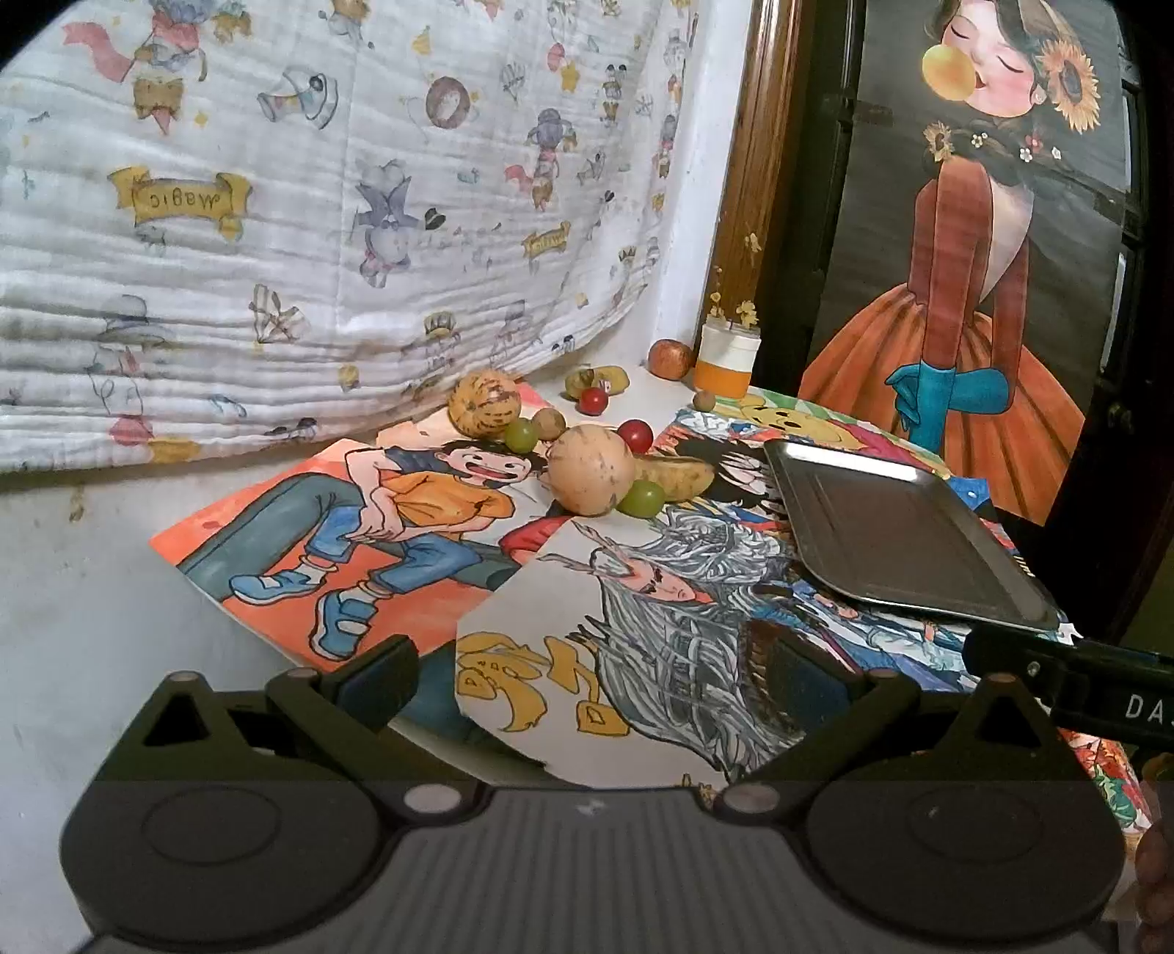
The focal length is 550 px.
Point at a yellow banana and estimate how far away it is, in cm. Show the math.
Position in the image: (678, 478)
Opposite edges: (672, 502), (675, 457)
Apparent size = sqrt((675 - 672)^2 + (502 - 457)^2) = 45 px
Physical size ≈ 3.0 cm
Depth = focal length * physical size / apparent size = 550 * 3.0 / 45 = 36.7 cm
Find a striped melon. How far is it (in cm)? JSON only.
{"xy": [485, 402], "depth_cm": 38.6}
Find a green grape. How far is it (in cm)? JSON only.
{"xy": [640, 500], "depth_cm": 33.0}
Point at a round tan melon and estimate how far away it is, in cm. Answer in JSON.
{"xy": [591, 478], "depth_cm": 30.1}
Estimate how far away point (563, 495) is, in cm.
30.9
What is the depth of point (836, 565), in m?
0.33
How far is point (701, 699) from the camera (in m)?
0.18
